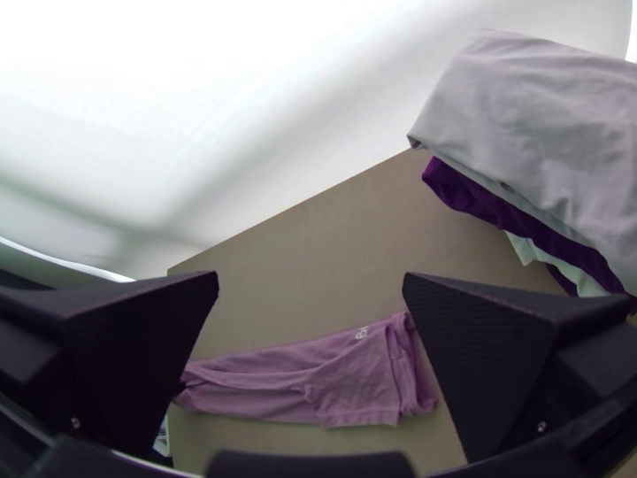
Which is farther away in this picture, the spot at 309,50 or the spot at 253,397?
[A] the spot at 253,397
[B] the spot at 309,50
[A] the spot at 253,397
